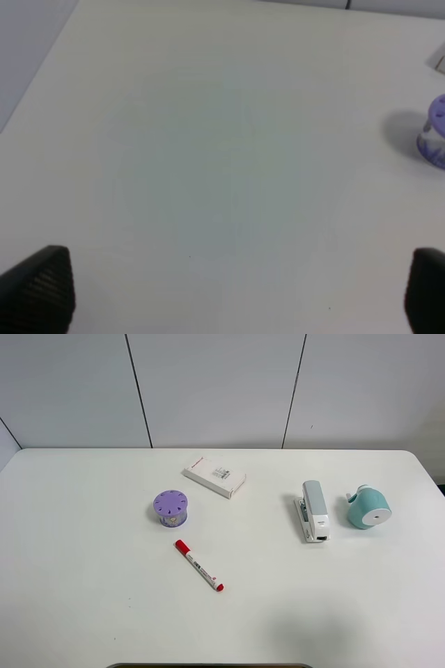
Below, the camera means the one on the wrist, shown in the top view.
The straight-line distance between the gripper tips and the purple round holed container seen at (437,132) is 0.396m.
